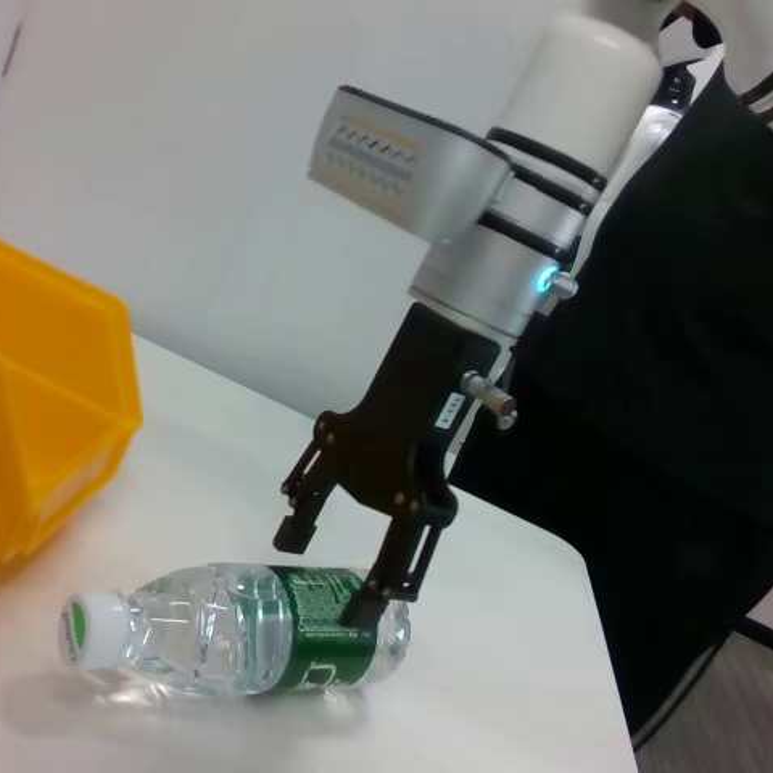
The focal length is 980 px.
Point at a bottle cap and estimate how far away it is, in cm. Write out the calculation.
Location: (95, 619)
Opposite edges: (93, 593), (93, 669)
Size in the image = 669 - 593 = 76 px
True size ≈ 3.1 cm
Distance from the camera = focal length * true size / size in the image = 980 * 3.1 / 76 = 40.0 cm
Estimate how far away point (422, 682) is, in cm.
54.3
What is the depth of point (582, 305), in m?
1.002
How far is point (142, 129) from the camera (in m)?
0.811
